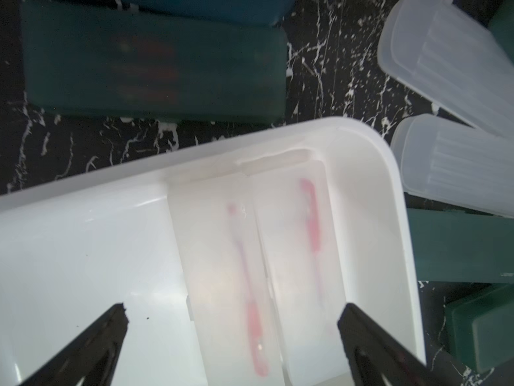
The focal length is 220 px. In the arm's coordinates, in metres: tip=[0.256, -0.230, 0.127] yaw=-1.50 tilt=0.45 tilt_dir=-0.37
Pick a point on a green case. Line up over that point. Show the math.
Green case: pixel (487, 330)
Spot straight below the gripper: (213, 247)
Error right in the image ≈ 0.295 m
Error up in the image ≈ -0.103 m
Image right, in the arm's axes = (cos(yaw), sin(yaw)) = (cos(-1.50), sin(-1.50)) = (0.071, -0.997)
Image up, in the arm's axes = (-sin(yaw), cos(yaw)) = (0.997, 0.071)
Move = error right * image right + error up * image up = 0.295 * (0.071, -0.997) + (-0.103) * (0.997, 0.071) = (-0.082, -0.301) m
New position = tip + move = (0.256, -0.230) + (-0.082, -0.301) = (0.174, -0.531) m
Length of the move = sqrt((-0.082)^2 + (-0.301)^2) = 0.312 m
Lined up before moving (within 0.02 m)? 0.312 >= 0.02, so no
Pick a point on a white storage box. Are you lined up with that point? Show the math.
White storage box: pixel (38, 255)
Spot straight below the gripper: (213, 247)
Error right in the image ≈ -0.136 m
Error up in the image ≈ 0.000 m
Image right, in the arm's axes = (cos(yaw), sin(yaw)) = (cos(-1.50), sin(-1.50)) = (0.071, -0.997)
Image up, in the arm's axes = (-sin(yaw), cos(yaw)) = (0.997, 0.071)
Move = error right * image right + error up * image up = -0.136 * (0.071, -0.997) + 0.000 * (0.997, 0.071) = (-0.010, 0.136) m
New position = tip + move = (0.256, -0.230) + (-0.010, 0.136) = (0.246, -0.094) m
Length of the move = sqrt((-0.010)^2 + 0.136^2) = 0.136 m
Lined up (within 0.02 m)? 0.136 >= 0.02, so no
